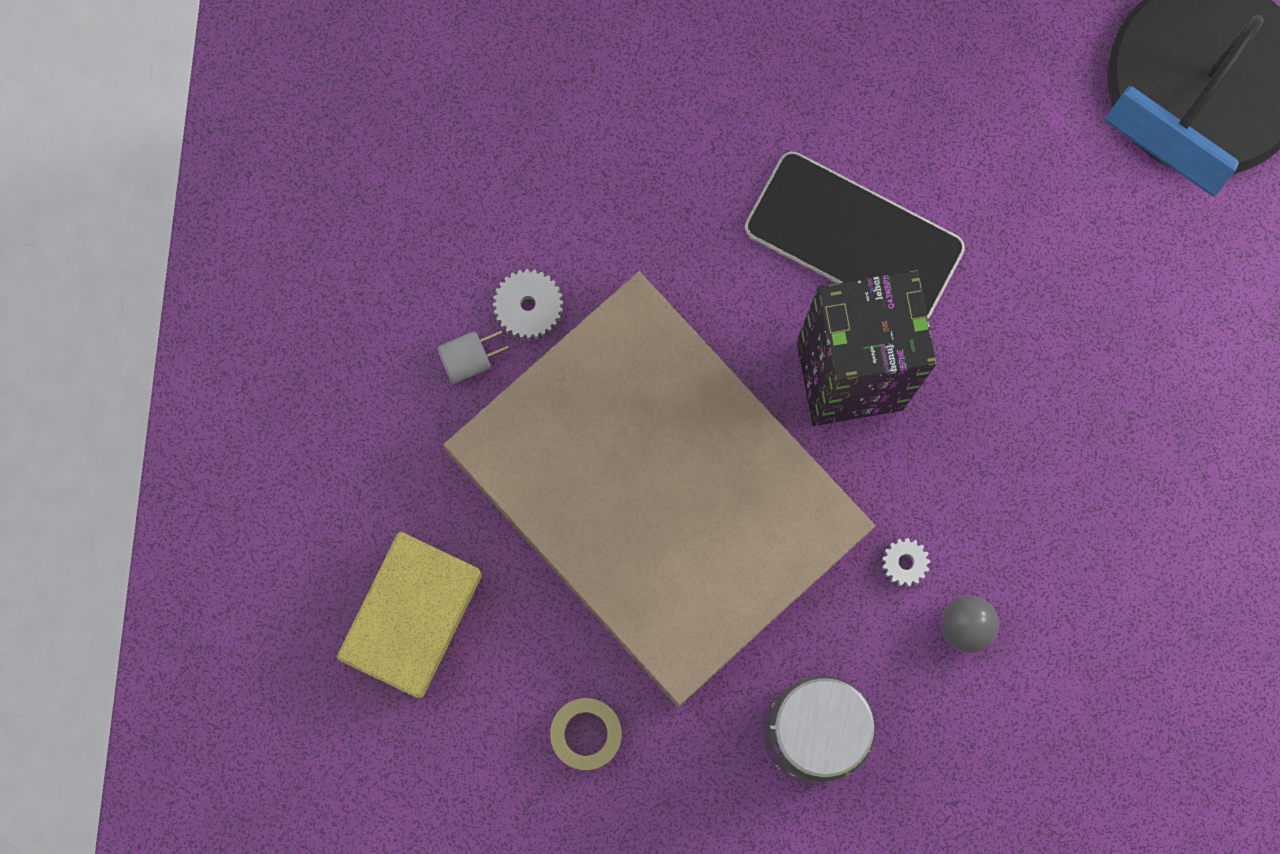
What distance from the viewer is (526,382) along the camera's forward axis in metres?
1.779

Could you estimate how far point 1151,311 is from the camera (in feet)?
6.021

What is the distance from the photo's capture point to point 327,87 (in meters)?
1.856

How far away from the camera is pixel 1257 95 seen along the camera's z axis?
1844 millimetres

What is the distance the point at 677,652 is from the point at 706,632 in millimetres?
26

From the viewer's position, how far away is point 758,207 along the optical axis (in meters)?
1.836

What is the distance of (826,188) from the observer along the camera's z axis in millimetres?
1839

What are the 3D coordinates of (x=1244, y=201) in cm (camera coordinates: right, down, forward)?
(46.6, -17.4, 184.9)

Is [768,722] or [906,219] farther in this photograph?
[906,219]

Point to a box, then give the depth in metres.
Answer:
(865, 347), 1.629 metres

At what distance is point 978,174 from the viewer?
6.072ft

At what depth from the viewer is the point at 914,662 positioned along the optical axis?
1.791 metres

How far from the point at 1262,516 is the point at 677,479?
17.54 inches

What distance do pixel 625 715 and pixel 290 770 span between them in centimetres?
25.1

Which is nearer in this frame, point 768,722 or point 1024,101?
point 768,722

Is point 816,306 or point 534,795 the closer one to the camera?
point 816,306

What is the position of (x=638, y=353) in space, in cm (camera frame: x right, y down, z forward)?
(-0.1, -5.5, 178.3)

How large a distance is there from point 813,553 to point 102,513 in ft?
3.852
